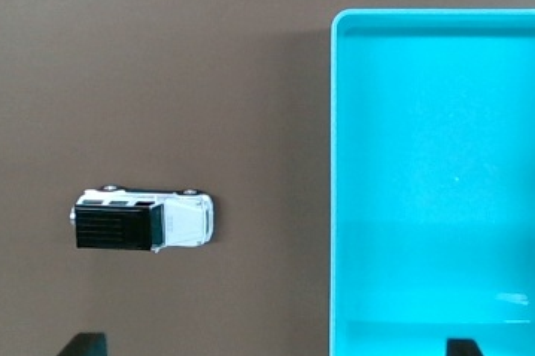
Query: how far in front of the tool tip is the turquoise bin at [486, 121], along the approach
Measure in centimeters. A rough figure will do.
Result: Looking down the gripper's axis, the fingertips are behind the turquoise bin at [486, 121] by 39 cm.
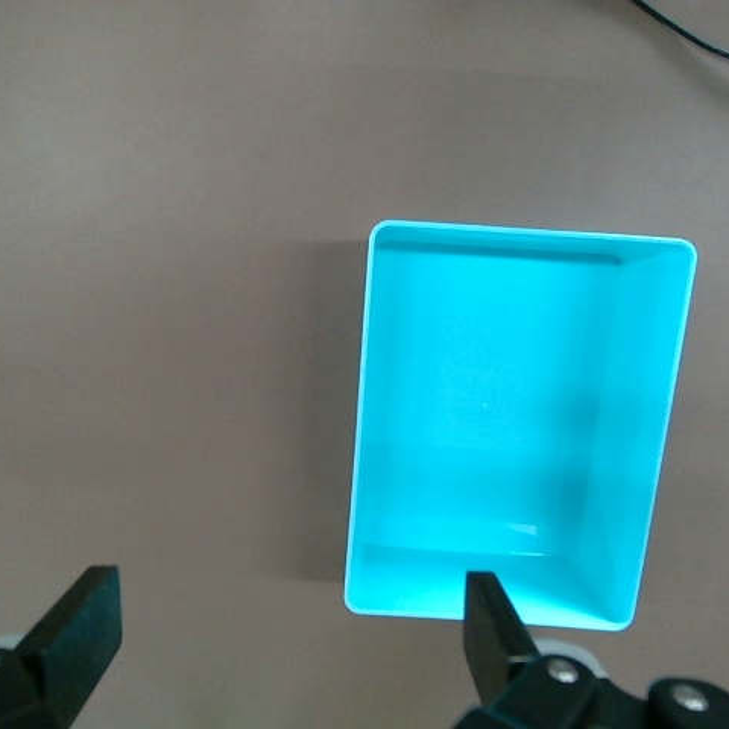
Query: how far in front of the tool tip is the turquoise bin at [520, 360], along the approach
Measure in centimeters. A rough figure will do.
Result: Looking down the gripper's axis, the fingertips are behind the turquoise bin at [520, 360] by 39 cm.
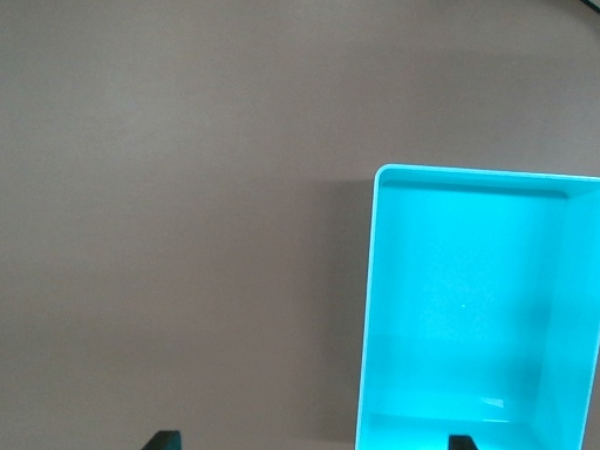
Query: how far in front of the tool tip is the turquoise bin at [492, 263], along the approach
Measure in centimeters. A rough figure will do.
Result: Looking down the gripper's axis, the fingertips are behind the turquoise bin at [492, 263] by 39 cm.
